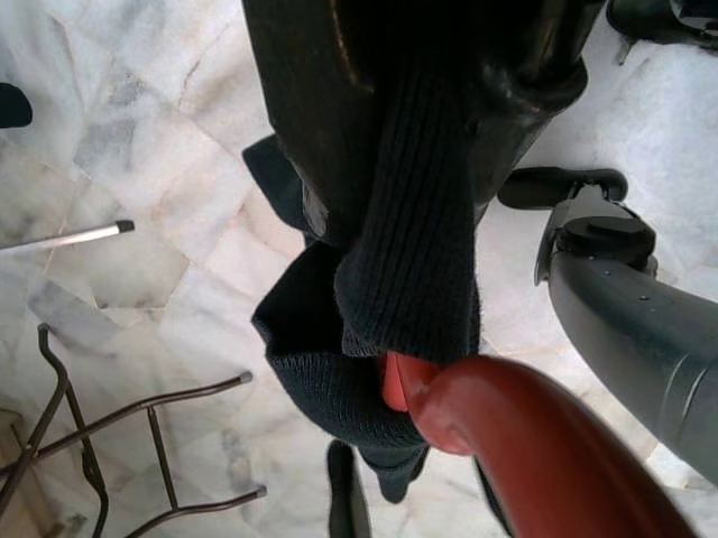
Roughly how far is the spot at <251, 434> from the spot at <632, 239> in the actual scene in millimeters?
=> 1026 mm
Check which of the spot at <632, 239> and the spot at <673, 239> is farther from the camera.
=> The spot at <673, 239>
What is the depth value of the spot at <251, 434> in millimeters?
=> 1138 mm
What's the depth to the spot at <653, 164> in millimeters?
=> 659 mm
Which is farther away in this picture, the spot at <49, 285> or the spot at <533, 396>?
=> The spot at <49, 285>
